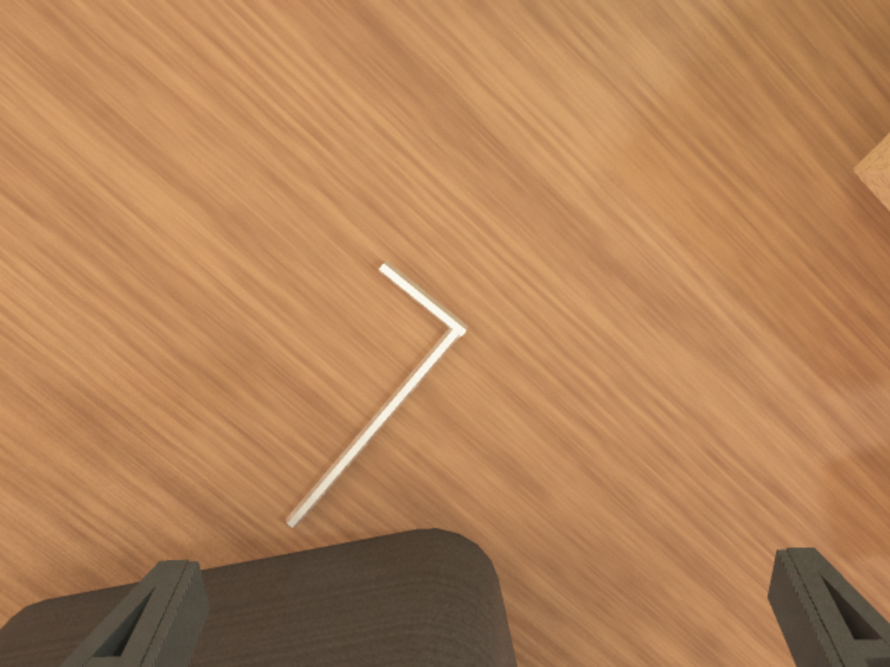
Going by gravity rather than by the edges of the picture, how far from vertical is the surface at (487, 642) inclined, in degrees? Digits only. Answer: 0
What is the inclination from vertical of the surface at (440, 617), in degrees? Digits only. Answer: 0
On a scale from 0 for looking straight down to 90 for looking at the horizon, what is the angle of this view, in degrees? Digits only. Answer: 14
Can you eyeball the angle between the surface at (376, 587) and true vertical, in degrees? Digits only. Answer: 0
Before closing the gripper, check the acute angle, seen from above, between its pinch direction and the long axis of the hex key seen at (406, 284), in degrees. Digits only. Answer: 49
